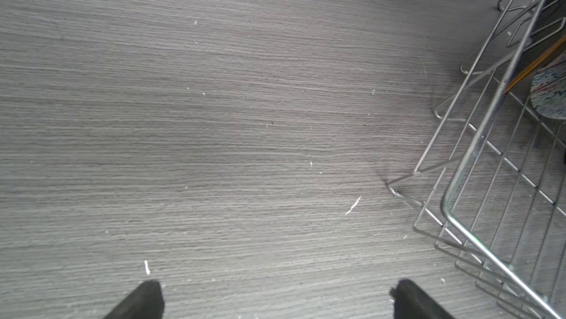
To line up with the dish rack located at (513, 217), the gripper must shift right.
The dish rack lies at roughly 12 inches from the camera.
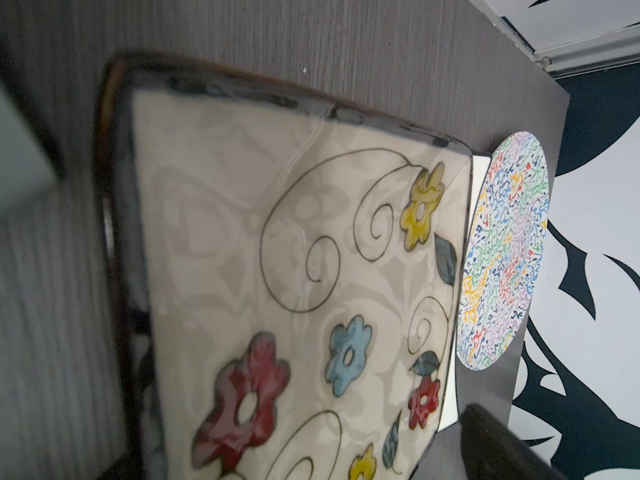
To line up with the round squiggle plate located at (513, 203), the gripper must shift right.
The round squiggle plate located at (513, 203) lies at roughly 13 inches from the camera.
